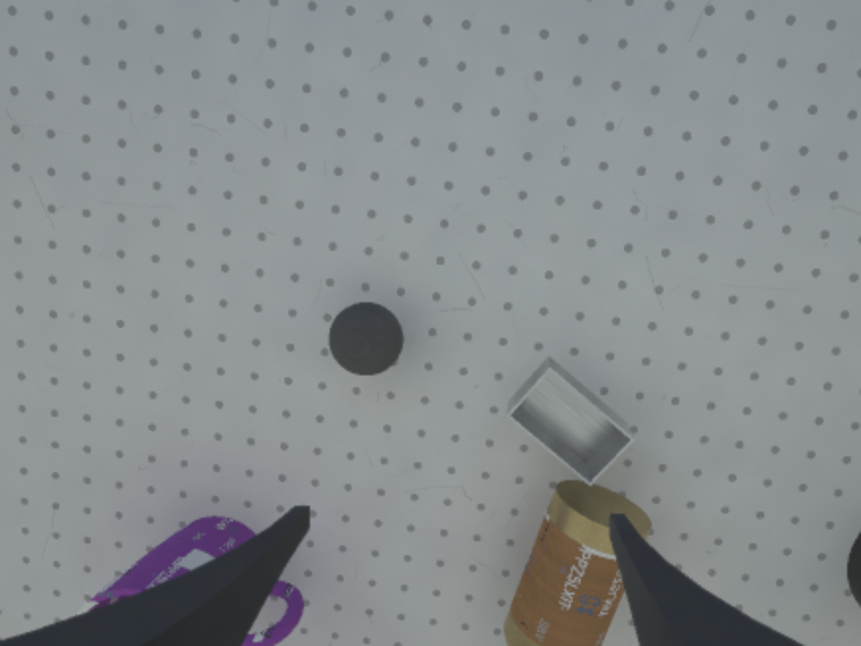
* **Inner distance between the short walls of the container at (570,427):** 6.1 cm
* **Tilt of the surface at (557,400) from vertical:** 90°
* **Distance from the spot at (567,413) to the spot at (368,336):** 13.1 cm
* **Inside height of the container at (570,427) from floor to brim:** 3.1 cm
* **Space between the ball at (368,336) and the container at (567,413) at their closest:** 7.1 cm
